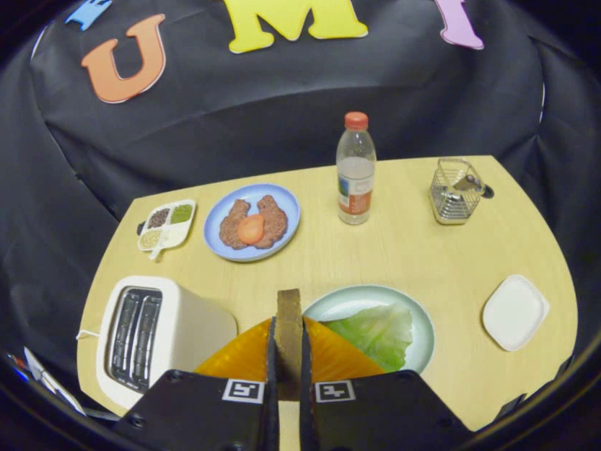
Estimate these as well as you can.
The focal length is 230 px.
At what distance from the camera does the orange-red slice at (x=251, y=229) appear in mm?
Approximately 438 millimeters.
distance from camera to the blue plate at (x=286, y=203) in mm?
Approximately 492 millimeters.
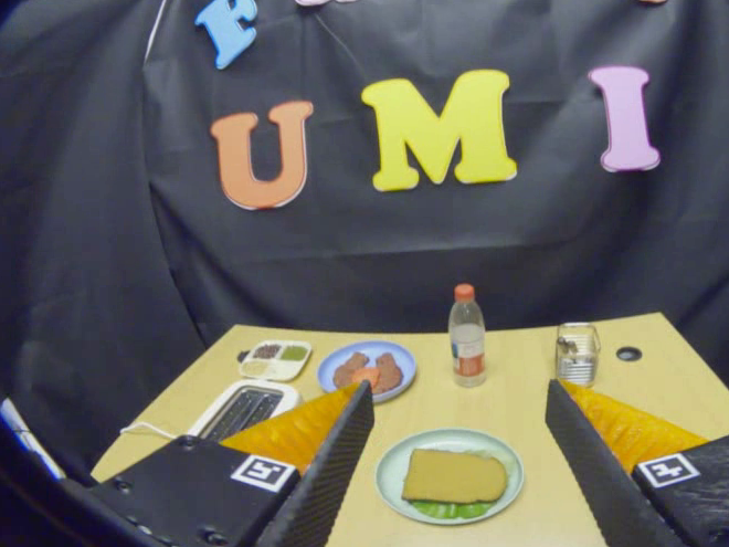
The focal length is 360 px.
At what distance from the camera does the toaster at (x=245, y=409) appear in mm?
Approximately 442 millimeters.
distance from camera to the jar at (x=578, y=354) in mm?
Approximately 530 millimeters.
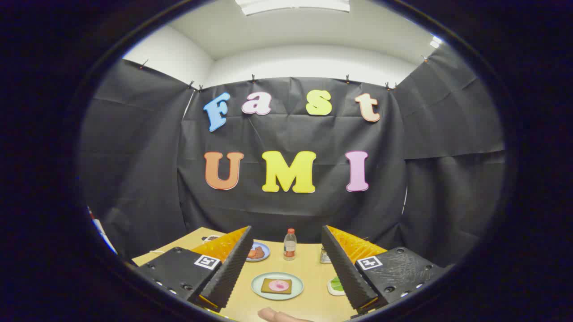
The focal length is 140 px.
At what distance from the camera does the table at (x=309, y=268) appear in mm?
Approximately 513 millimeters.
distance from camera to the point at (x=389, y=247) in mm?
Approximately 754 millimeters.
